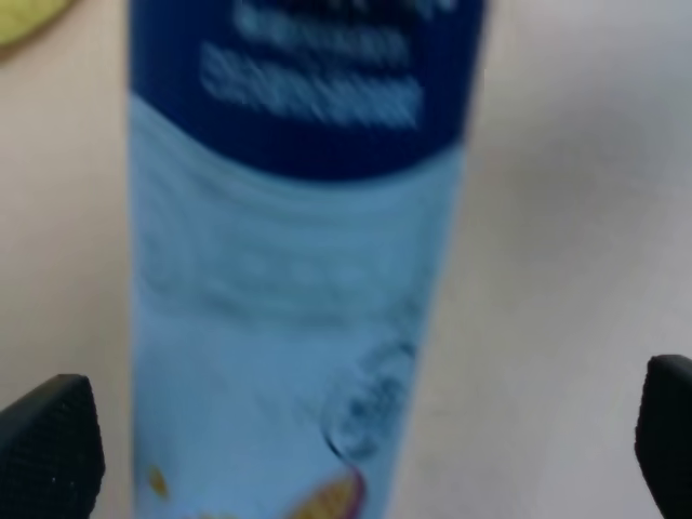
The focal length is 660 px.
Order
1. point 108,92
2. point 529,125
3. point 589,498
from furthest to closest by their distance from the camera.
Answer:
point 108,92, point 529,125, point 589,498

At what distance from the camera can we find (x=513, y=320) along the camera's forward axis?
361mm

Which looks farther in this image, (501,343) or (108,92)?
(108,92)

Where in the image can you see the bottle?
(293,270)

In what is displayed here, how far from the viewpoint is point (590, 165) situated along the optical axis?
14.62 inches

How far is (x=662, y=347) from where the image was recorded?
1.140ft

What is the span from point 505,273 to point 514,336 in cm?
3.5

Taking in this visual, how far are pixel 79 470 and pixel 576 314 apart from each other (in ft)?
0.973

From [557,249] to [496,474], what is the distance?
12.5 cm

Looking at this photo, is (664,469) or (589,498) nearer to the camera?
(664,469)

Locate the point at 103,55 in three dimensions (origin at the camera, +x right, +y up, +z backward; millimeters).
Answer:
(-160, 133, -433)

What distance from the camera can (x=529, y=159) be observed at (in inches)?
14.85

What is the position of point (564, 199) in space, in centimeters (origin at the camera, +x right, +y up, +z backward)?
(12.0, 3.4, -37.0)

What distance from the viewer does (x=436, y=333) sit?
1.198 feet

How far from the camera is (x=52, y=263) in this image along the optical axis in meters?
0.410

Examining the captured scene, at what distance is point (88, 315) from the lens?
399mm

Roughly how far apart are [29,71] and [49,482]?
407 mm

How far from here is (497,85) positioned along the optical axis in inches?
15.29
